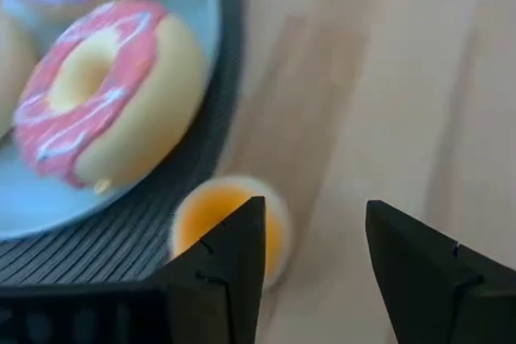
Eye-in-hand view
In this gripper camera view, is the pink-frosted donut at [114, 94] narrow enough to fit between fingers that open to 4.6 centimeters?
no
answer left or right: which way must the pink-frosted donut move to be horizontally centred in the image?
right
